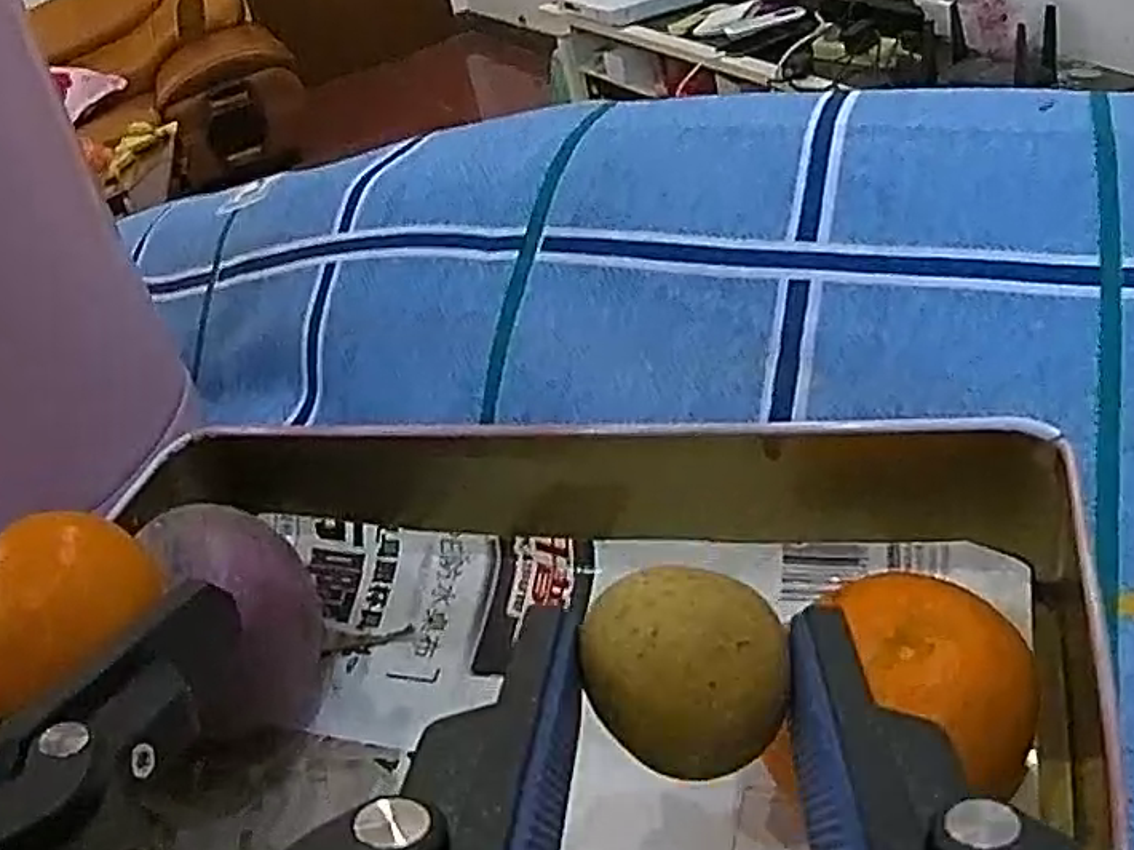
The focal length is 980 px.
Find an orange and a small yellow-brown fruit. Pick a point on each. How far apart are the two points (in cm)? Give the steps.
Orange: pixel (55, 591), depth ~ 12.4 cm
Small yellow-brown fruit: pixel (684, 655), depth ~ 10.8 cm
Gap across the image ~ 9.5 cm
Depth gap = 12.4 - 10.8 = 1.6 cm
Distance = sqrt(gap across the image**2 + depth gap**2) = sqrt(9.5**2 + 1.6**2) = 9.6 cm
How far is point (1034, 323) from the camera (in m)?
0.220
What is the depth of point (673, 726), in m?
0.107
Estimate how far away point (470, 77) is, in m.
3.588
